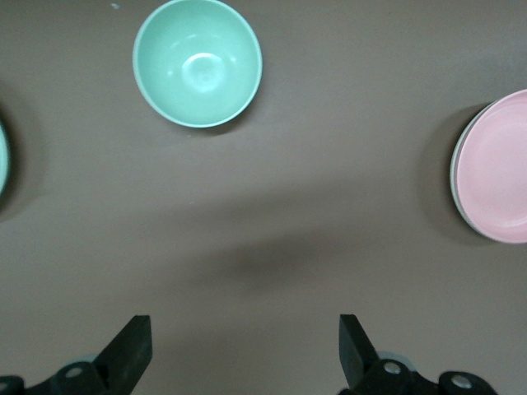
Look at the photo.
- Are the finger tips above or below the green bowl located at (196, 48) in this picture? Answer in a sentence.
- In the picture, the finger tips are below the green bowl located at (196, 48).
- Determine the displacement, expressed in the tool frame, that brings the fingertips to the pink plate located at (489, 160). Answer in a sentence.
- Shift 0.309 m to the right, 0.093 m up and 0.269 m forward.
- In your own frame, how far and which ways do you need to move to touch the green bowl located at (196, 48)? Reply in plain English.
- 0.073 m to the left, 0.224 m up and 0.233 m forward, relative to the hand.
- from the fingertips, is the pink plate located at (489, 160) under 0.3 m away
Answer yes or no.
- No.
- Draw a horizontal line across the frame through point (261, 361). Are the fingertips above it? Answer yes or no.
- Yes.
